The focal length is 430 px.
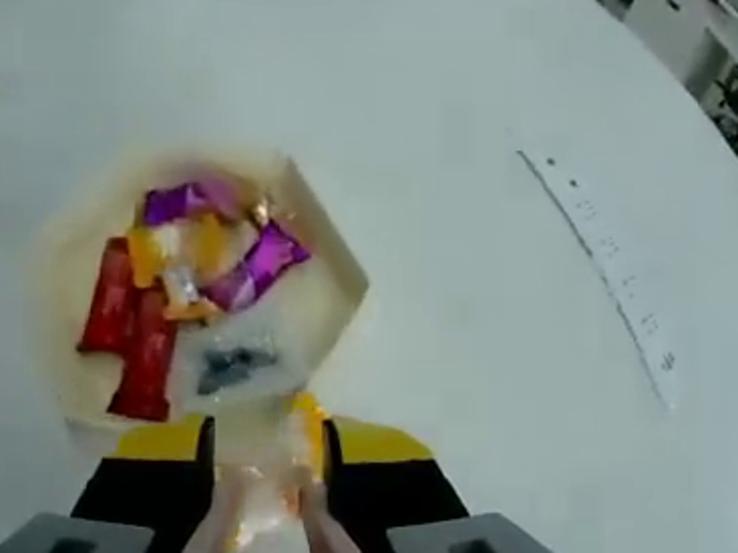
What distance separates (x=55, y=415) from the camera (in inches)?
8.23

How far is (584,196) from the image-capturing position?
0.397 metres

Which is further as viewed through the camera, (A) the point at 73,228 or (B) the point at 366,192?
(B) the point at 366,192

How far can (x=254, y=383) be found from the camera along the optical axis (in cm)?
23.3

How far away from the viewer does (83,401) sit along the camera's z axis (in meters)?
0.219

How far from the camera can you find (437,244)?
0.330 m

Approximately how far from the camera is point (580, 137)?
44.2cm

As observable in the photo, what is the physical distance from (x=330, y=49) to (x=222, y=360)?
13.75 inches

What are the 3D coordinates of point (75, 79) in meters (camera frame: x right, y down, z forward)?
(-0.295, -0.203, 0.327)

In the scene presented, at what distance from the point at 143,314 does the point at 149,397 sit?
0.173 ft

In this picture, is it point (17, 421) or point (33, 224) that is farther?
point (33, 224)

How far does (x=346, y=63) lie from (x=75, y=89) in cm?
28.7

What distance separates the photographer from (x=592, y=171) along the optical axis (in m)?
0.420

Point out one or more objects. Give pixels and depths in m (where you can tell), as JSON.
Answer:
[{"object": "tray", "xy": [330, 276], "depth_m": 0.281}, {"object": "orange snack", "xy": [276, 477]}]

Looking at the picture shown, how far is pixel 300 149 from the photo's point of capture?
0.342 metres

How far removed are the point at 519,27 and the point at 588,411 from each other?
53.4cm

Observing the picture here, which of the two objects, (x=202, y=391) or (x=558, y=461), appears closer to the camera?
(x=202, y=391)

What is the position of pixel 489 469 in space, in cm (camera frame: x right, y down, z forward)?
(8.8, 13.1, 26.4)
